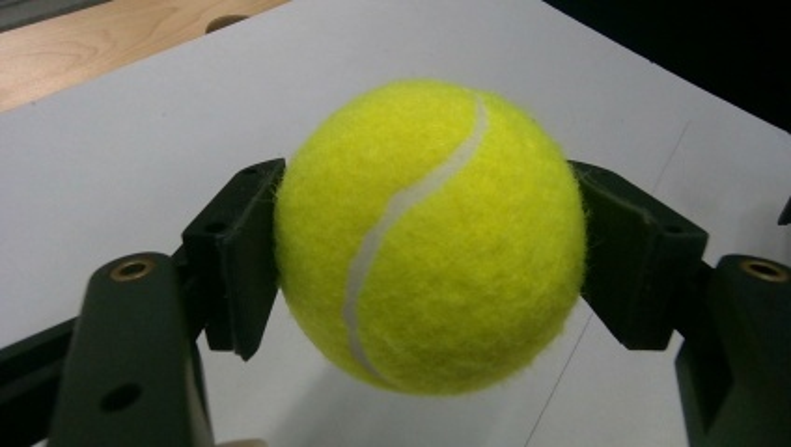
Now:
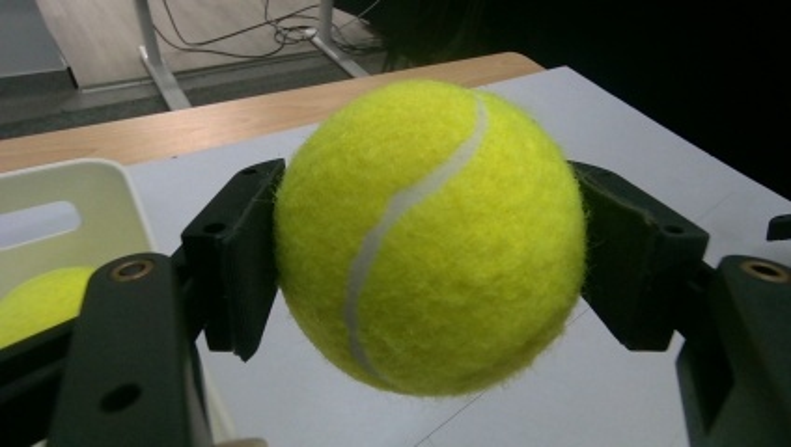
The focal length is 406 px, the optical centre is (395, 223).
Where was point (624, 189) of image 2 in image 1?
on the gripper
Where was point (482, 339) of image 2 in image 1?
moved
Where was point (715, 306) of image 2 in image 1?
on the gripper
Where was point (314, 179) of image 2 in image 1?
moved
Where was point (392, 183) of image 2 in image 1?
moved
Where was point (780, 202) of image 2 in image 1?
[747, 121]
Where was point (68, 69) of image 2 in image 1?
out of view
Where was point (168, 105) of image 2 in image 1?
out of view
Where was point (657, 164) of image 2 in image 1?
[584, 95]
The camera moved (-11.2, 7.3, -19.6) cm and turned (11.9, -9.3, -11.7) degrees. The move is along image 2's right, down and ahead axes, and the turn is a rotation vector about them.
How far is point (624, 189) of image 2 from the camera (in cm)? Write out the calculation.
In image 1: it moves with the camera, so can't triangulate
Depth ≈ 9.1 cm
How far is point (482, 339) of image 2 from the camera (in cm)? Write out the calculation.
In image 1: it moved, so can't triangulate
Depth ≈ 7.5 cm
